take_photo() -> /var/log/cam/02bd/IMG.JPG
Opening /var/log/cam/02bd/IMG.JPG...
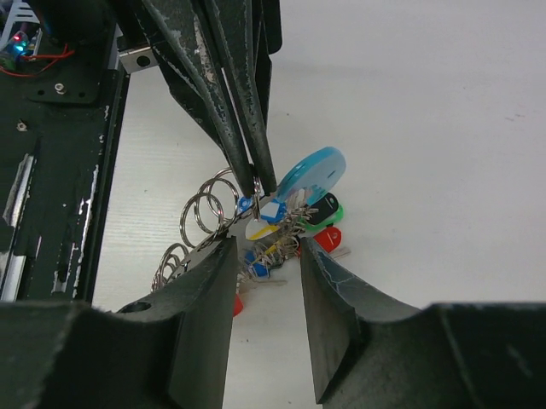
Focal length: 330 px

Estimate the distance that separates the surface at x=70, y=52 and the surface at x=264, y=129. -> 34.4 centimeters.
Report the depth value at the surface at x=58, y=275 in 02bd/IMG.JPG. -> 28.8 centimeters.
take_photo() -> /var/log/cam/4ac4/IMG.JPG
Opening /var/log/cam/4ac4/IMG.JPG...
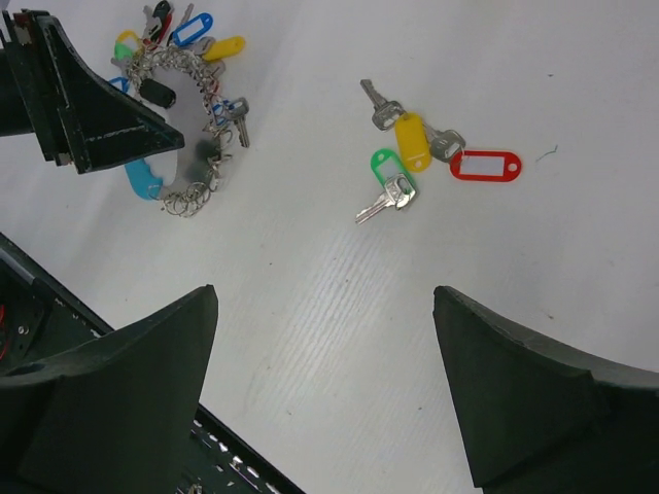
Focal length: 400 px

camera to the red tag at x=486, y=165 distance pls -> 28.9 centimeters.
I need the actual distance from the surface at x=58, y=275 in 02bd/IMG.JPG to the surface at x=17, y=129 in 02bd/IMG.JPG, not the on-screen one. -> 15.6 centimeters.
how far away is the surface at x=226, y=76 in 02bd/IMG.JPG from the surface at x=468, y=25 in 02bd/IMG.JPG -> 47.0 centimeters.
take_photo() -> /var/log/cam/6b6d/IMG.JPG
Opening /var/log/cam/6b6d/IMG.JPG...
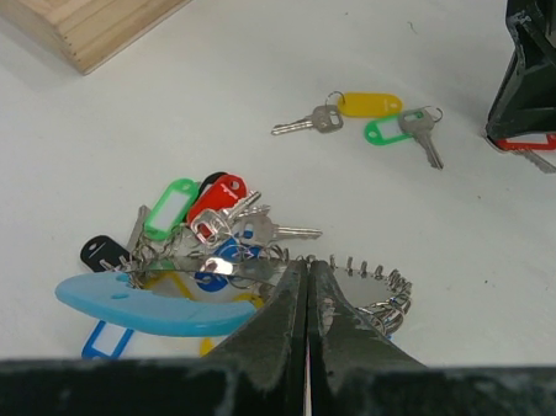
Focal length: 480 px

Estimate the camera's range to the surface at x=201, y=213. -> 31.2 centimeters.
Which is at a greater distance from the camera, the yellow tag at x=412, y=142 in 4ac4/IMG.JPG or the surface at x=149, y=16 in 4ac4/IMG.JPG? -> The surface at x=149, y=16 in 4ac4/IMG.JPG.
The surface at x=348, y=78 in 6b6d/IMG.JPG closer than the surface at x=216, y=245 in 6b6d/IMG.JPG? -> No.
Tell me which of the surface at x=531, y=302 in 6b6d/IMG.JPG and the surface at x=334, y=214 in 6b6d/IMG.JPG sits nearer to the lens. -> The surface at x=531, y=302 in 6b6d/IMG.JPG.
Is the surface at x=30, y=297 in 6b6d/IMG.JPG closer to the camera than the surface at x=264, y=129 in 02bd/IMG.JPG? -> No.
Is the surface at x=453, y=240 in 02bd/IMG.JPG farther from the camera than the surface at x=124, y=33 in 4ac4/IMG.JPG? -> No.
